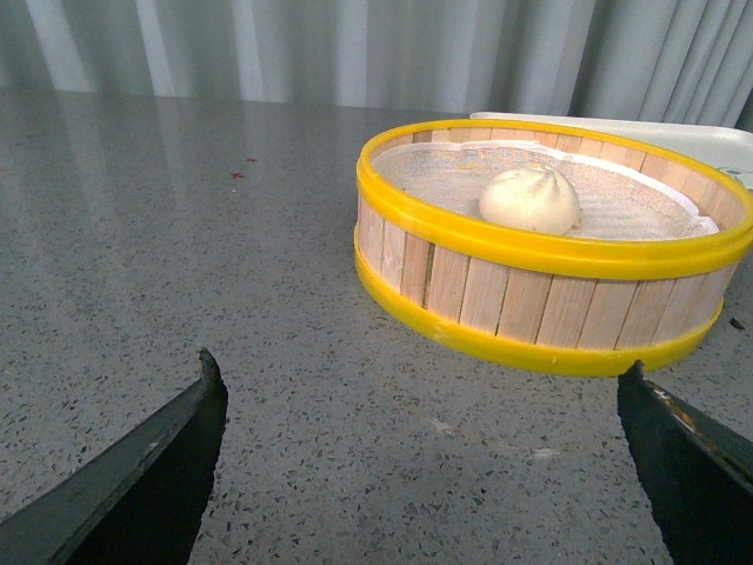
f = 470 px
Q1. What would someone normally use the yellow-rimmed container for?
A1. It looks like a steamer basket, normally used for steaming and serving food such as buns.

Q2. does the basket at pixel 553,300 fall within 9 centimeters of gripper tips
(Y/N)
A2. N

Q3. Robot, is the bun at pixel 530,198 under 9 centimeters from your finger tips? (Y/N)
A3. N

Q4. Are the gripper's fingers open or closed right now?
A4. Open

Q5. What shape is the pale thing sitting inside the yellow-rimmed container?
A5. It is a rounded dome with a gathered, pleated top.

